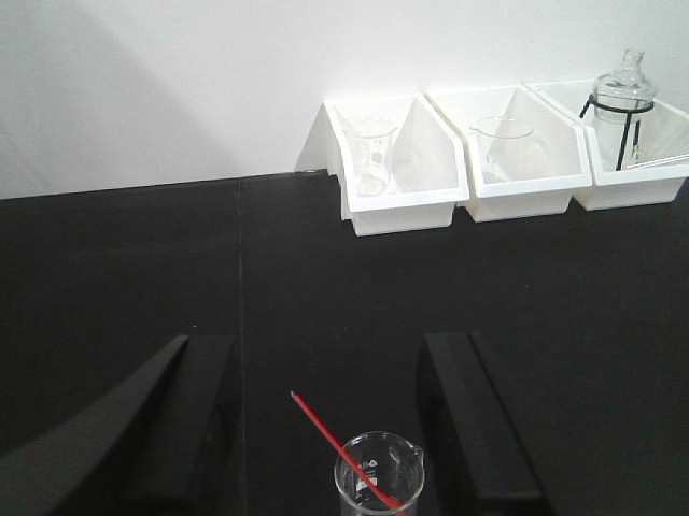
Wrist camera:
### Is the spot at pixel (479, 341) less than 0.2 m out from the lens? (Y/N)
Y

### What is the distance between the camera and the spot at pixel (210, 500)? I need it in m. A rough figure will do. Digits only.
0.09

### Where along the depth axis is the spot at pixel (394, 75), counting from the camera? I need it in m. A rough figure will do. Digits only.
0.80

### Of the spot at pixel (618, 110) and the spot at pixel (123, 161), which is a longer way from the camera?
spot at pixel (123, 161)

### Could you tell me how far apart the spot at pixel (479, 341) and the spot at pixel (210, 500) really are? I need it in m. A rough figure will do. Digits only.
0.06

